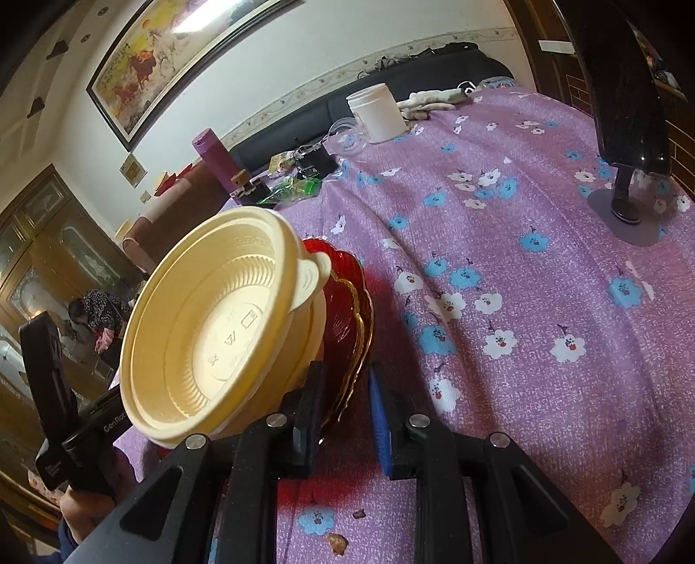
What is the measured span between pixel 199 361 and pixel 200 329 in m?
0.026

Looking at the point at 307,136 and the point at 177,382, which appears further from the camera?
the point at 307,136

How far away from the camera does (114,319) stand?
1761mm

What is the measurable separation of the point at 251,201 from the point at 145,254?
116.3cm

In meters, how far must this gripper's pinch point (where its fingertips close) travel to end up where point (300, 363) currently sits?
0.027

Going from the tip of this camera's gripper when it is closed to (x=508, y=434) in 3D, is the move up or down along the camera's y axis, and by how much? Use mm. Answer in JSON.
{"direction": "down", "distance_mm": 30}

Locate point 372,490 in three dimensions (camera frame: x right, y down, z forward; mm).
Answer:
(15, 102, 115)

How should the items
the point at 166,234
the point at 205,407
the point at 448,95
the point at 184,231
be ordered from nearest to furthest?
the point at 205,407
the point at 448,95
the point at 166,234
the point at 184,231

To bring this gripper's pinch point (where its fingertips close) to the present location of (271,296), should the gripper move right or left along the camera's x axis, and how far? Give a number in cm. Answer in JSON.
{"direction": "left", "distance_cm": 2.9}

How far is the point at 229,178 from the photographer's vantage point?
22.84 inches

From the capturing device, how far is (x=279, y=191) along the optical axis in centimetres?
43.3

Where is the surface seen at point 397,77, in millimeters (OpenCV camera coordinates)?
(292, -1199, 1044)

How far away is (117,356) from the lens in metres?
1.779

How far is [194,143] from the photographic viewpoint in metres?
0.498

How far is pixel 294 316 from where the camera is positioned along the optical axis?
0.104m

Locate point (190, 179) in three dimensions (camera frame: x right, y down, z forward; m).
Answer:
(-1.022, -0.805, 1.440)

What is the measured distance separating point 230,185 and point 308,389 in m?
0.654

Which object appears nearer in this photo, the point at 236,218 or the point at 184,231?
the point at 236,218

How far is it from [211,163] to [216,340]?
1.891 feet

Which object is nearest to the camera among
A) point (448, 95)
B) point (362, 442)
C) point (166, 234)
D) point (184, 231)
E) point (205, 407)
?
point (205, 407)

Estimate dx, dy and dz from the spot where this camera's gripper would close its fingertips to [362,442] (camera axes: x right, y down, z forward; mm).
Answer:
(10, 44, 7)

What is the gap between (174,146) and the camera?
1.612 m

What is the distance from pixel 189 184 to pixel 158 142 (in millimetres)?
821

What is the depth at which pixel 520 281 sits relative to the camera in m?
0.150

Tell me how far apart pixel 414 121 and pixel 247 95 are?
5.209 ft

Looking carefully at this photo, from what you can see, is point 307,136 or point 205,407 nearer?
point 205,407

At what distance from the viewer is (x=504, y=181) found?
0.688 feet
